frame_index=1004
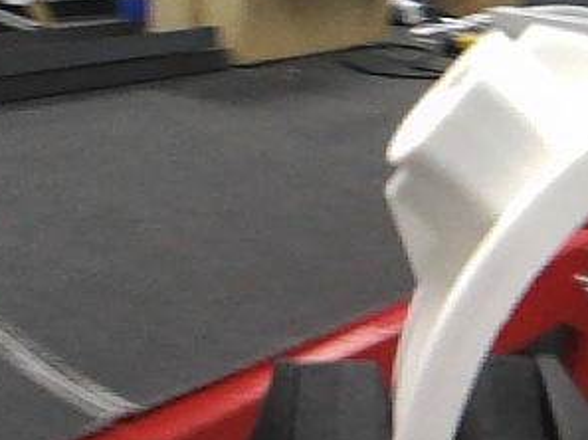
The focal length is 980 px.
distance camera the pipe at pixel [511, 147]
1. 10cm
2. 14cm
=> 1.
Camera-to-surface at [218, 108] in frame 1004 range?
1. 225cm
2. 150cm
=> 2.
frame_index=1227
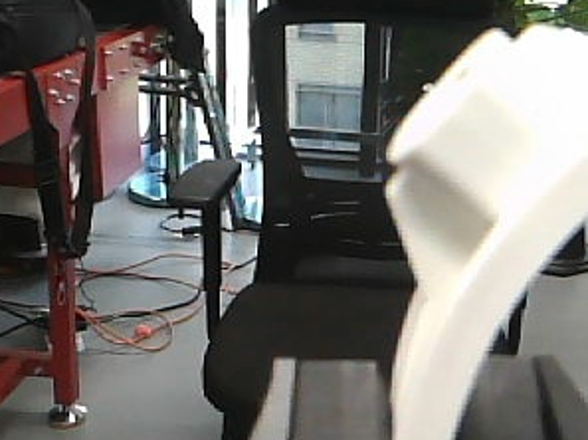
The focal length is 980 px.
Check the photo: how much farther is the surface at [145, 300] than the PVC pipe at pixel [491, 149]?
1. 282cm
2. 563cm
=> 1.
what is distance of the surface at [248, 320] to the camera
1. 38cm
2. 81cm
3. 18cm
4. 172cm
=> 4.
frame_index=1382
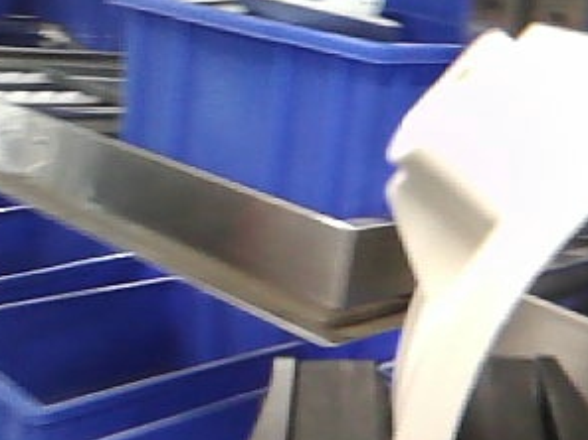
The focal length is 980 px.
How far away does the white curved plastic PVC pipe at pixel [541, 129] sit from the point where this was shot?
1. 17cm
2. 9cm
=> 2.
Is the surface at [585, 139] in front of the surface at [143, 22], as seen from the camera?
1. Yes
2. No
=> 1.
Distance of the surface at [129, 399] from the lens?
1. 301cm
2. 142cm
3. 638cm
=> 2.
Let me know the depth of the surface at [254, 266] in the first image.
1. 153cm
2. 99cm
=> 2.
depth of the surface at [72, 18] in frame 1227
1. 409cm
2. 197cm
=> 2.
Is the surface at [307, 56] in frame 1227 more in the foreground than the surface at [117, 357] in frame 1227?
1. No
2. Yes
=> 2.
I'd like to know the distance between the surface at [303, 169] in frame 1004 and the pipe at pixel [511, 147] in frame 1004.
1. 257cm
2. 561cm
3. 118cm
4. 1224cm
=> 3.
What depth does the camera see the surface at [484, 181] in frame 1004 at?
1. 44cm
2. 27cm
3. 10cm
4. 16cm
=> 3.
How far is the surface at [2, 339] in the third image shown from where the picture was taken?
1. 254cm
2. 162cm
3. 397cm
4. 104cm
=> 2.
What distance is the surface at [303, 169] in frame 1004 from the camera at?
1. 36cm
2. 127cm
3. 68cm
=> 2.
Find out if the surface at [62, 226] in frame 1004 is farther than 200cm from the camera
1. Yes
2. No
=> 2.
